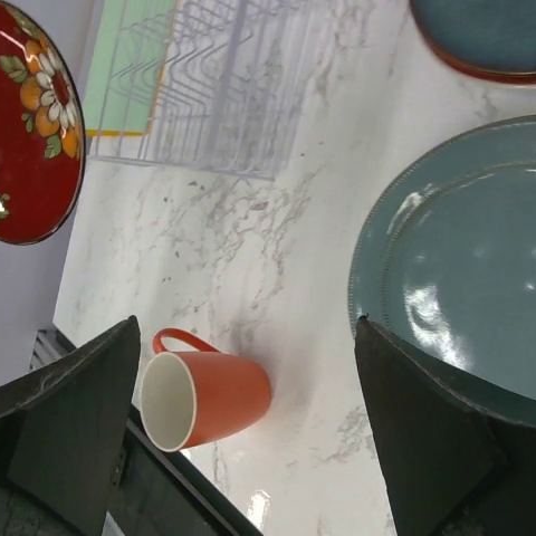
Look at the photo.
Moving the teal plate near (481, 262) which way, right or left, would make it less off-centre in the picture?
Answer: left
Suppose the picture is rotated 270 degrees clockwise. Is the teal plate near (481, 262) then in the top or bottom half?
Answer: top
